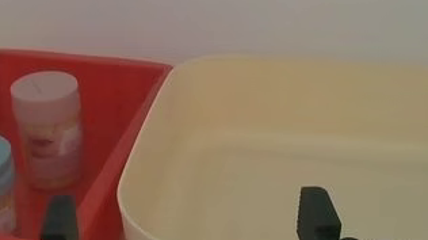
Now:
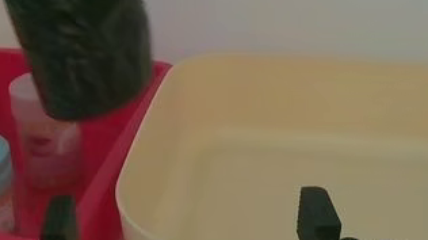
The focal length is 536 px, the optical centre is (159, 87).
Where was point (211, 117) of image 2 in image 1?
[212, 118]
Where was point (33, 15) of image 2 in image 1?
moved
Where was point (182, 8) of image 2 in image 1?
[183, 10]
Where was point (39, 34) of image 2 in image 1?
moved
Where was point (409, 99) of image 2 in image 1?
[410, 101]
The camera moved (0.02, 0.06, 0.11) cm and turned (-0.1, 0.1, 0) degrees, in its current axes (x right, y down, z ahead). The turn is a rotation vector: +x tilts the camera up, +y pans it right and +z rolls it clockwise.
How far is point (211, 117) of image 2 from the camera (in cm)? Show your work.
Match in image 1: (212, 118)
Lens distortion: small
Without the rotation = (212, 118) rotated by (0.1, -0.1, 0) degrees = (211, 117)
Parallax in x = 211 - 211 = 0 px, too small to triangulate
Depth by eye ≈ 45.7 cm
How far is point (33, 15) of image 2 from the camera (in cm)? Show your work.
Match in image 1: it moved, so can't triangulate
Depth by eye ≈ 18.6 cm
